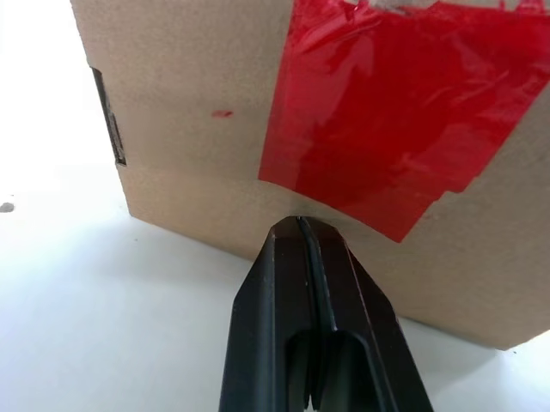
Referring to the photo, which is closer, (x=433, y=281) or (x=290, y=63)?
(x=290, y=63)

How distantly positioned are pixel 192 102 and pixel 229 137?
0.039 feet

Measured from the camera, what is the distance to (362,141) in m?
0.072

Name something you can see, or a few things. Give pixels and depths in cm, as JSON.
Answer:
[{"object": "red tape", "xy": [405, 112], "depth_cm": 6.7}]

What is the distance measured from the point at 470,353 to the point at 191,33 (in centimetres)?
12.4

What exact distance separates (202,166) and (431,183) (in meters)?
0.058

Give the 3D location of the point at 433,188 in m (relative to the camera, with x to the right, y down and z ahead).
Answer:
(0.034, -0.004, 0.073)

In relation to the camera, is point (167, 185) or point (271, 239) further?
point (167, 185)

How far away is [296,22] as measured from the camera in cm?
6.2

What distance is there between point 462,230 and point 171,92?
0.248 feet

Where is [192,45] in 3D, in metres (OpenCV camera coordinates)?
(-0.017, -0.034, 0.071)

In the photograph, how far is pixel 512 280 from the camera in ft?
0.278

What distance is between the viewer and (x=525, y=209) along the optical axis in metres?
0.070

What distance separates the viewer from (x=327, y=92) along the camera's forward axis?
0.223ft

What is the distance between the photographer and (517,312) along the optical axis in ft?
0.304

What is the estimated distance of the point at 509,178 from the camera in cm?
6.7

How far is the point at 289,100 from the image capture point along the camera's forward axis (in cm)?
7.1
